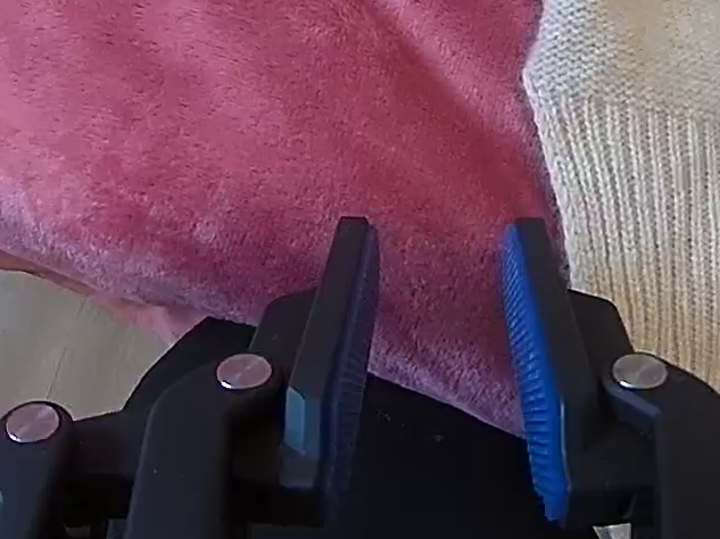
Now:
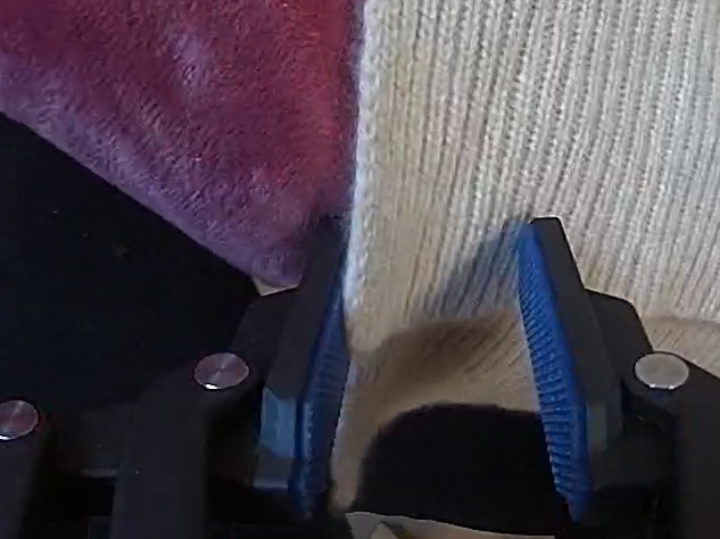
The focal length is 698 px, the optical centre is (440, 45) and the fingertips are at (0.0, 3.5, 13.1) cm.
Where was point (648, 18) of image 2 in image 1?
out of view
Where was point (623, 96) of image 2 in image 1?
out of view
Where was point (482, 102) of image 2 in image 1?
[668, 284]
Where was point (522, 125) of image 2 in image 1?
[702, 292]
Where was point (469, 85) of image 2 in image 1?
[655, 275]
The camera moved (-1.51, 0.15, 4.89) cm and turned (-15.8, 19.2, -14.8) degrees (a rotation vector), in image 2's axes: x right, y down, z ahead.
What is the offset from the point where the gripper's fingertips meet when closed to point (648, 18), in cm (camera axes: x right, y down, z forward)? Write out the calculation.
Match in image 1: out of view, so can't triangulate
Depth by eye ≈ 13.2 cm
Right of the camera ≈ 4.1 cm
Down from the camera ≈ -0.5 cm
From the fingertips = (right, down, depth) - fingertips = (4.1, -0.5, 13.2) - (0.0, 3.5, 13.1) = (4.1, -4.0, 0.1) cm
Between the fingers? no
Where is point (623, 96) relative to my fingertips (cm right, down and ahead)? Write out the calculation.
Match in image 1: out of view, so can't triangulate
Depth by eye ≈ 12.9 cm
Right of the camera = (x - centre x) * depth / focal length = (623 - 440) * 12.9 / 698 = 3.4 cm
Down from the camera = (y - centre y) * depth / focal length = (96 - 45) * 12.9 / 698 = 0.9 cm
From the fingertips = (right, down, depth) - fingertips = (3.4, 0.9, 12.9) - (0.0, 3.5, 13.1) = (3.4, -2.6, -0.2) cm
Between the fingers? no
